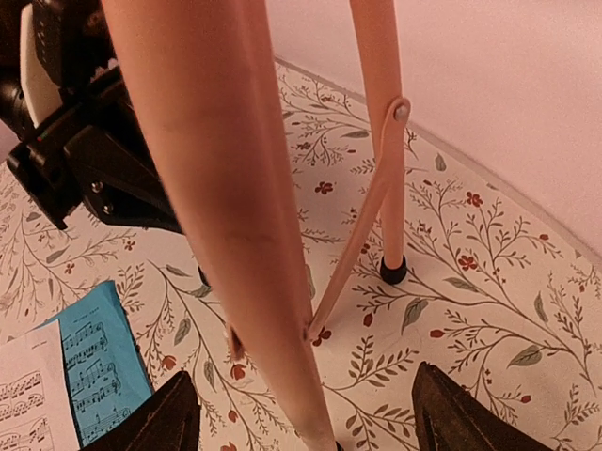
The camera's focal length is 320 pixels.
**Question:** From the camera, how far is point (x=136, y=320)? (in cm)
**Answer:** 22.6

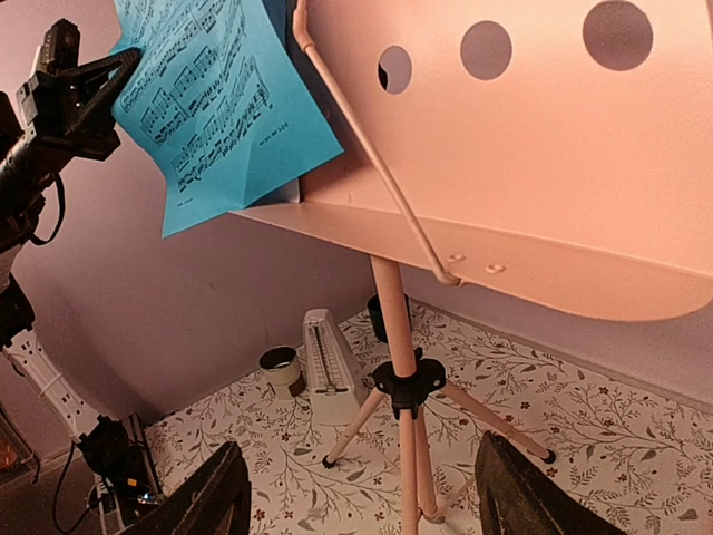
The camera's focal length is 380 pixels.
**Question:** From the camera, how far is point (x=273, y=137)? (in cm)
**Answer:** 19.6

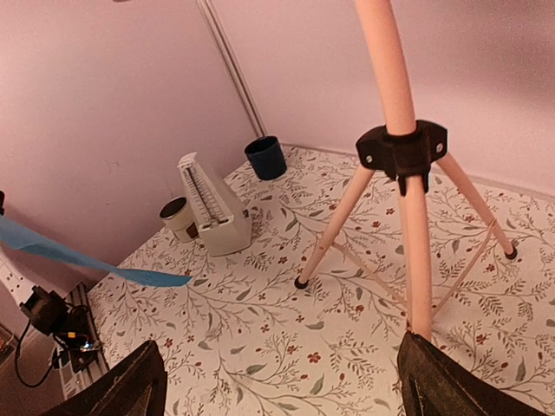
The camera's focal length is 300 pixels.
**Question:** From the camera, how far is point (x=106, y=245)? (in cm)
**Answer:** 73.0

